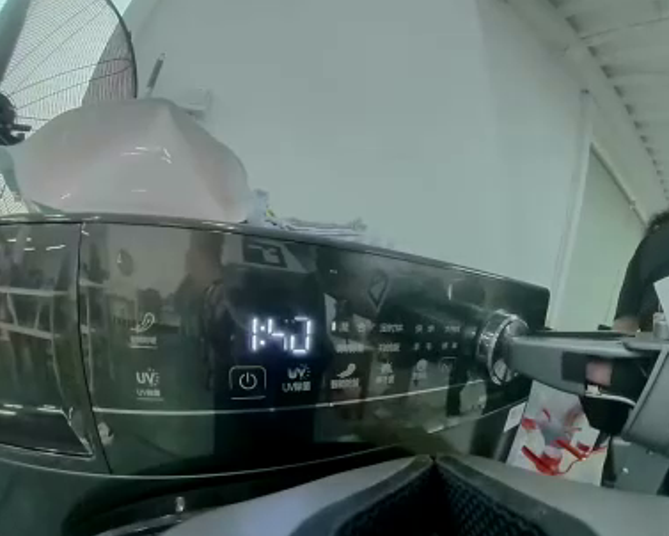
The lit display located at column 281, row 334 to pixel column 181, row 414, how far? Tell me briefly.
~0.066 m

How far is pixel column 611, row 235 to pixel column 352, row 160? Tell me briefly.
Roughly 2.775 m.

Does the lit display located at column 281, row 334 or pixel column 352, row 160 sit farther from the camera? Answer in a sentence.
Pixel column 352, row 160 is farther.

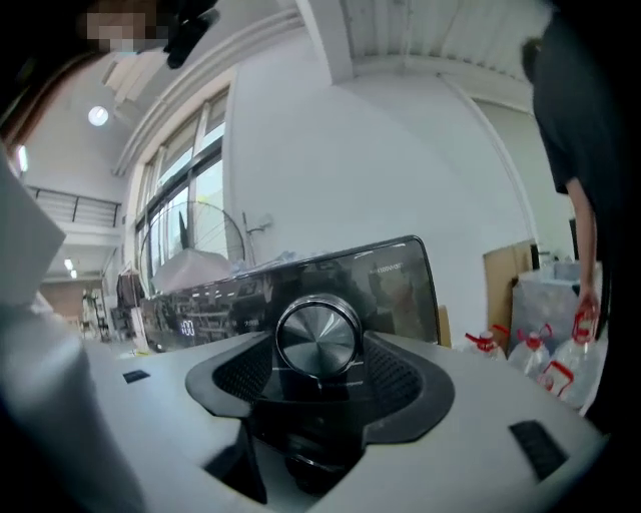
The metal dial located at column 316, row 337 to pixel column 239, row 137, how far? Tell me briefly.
~1.642 m

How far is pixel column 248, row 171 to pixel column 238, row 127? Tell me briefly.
Roughly 0.607 m.

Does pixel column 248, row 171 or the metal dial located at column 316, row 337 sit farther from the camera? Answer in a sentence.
Pixel column 248, row 171 is farther.

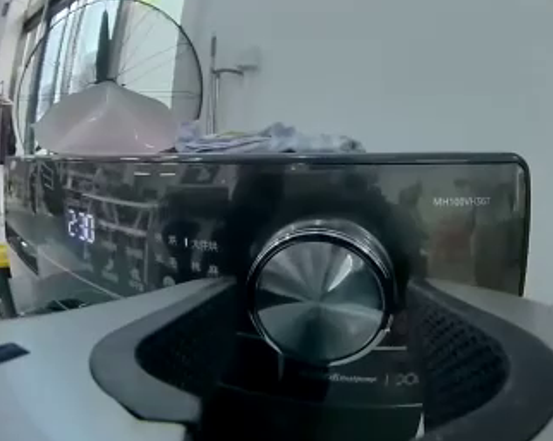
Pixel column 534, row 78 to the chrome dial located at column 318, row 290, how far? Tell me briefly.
~1.017 m

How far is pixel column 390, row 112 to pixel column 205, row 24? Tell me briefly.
Roughly 0.853 m.

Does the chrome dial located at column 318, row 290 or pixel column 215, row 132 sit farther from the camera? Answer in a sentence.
Pixel column 215, row 132 is farther.

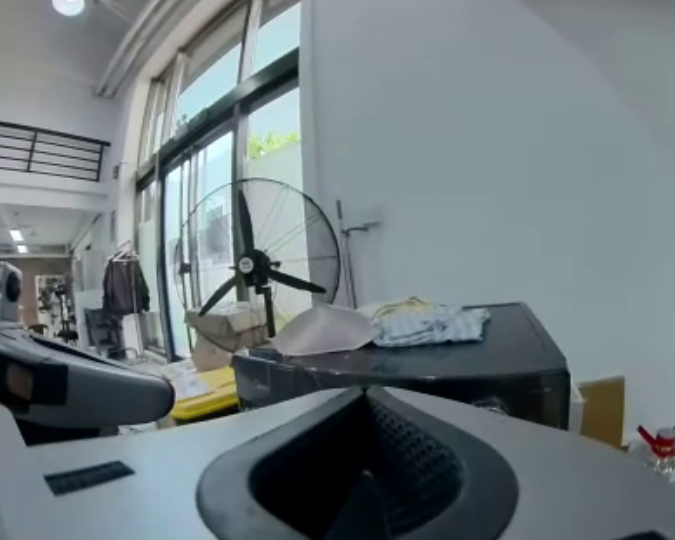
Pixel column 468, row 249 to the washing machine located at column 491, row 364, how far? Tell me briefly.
~0.737 m

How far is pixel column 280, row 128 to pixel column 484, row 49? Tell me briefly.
Roughly 1.459 m.

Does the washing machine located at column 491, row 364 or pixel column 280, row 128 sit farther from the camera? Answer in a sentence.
Pixel column 280, row 128 is farther.

